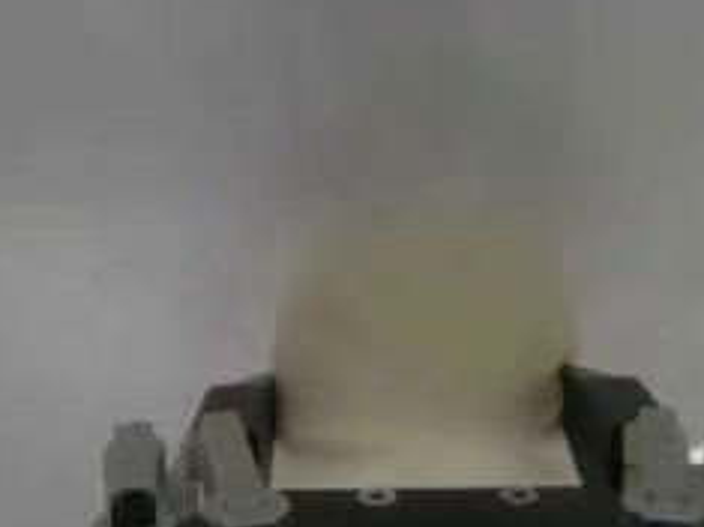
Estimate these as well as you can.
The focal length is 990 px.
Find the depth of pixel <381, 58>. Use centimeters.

Maybe 24.5 centimeters.

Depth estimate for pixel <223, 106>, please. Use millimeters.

The camera is 238 millimeters from pixel <223, 106>.

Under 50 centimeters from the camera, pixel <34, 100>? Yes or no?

yes

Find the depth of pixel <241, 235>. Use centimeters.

Roughly 24.6 centimeters.

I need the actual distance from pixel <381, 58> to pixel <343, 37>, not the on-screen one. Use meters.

approx 0.011 meters

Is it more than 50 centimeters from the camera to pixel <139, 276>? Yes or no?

no

